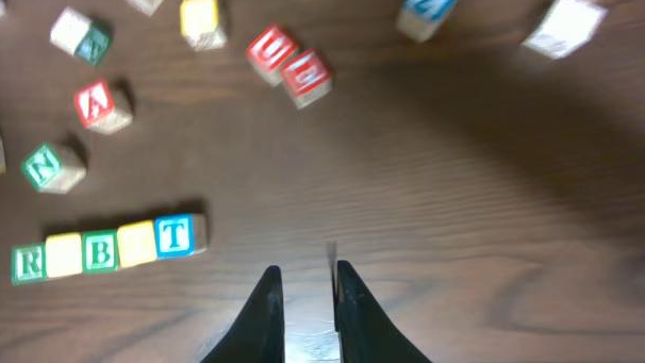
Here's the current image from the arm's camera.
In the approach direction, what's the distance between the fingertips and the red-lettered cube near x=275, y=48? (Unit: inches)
8.8 inches forward.
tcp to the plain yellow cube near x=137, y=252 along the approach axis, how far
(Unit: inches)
5.7 inches ahead.
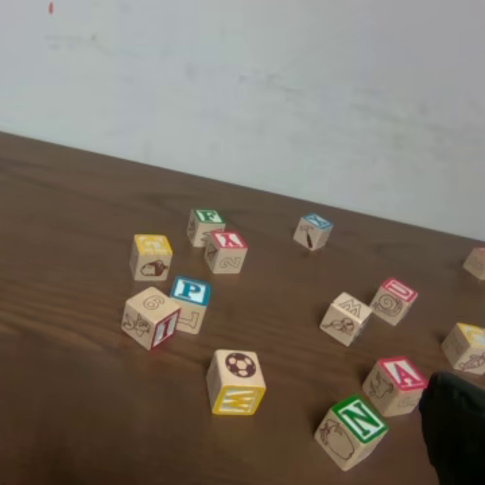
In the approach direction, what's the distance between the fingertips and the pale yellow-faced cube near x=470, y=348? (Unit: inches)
8.8 inches forward.
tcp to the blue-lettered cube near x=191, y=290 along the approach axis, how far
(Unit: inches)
8.7 inches ahead.
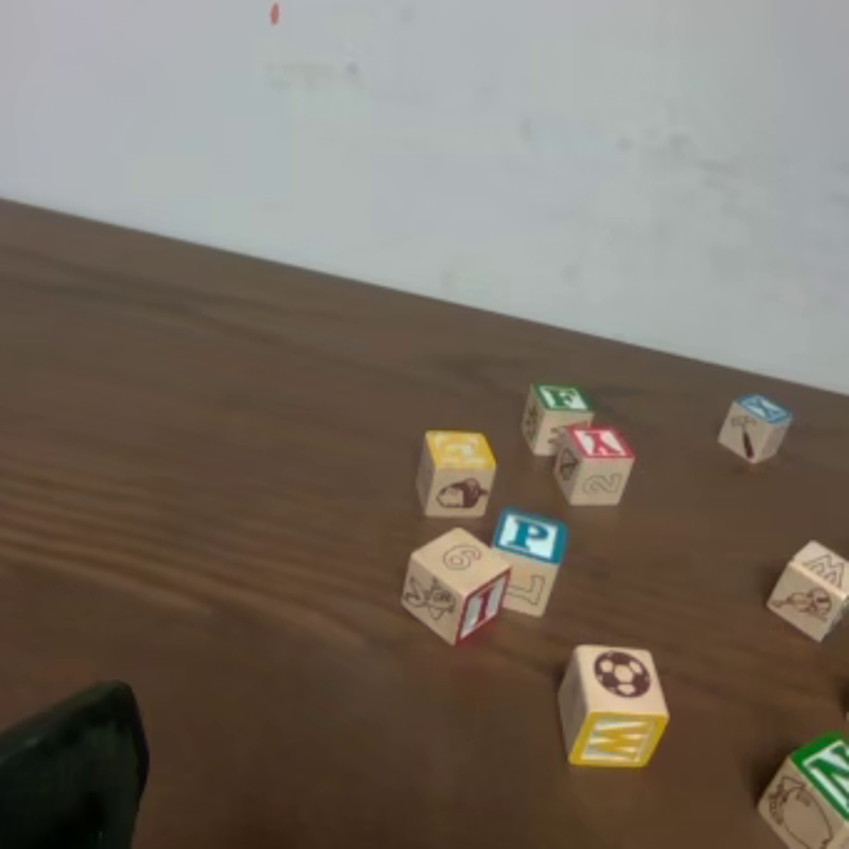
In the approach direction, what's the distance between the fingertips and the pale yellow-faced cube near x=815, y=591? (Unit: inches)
9.1 inches forward.
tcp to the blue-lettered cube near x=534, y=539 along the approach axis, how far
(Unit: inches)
8.7 inches ahead.
